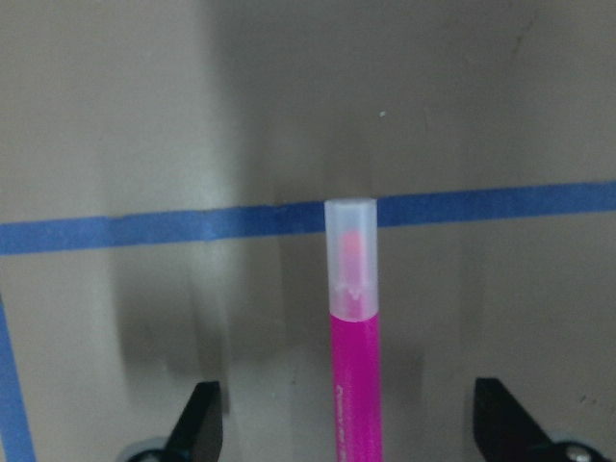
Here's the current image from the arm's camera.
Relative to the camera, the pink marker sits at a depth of 13.6cm.
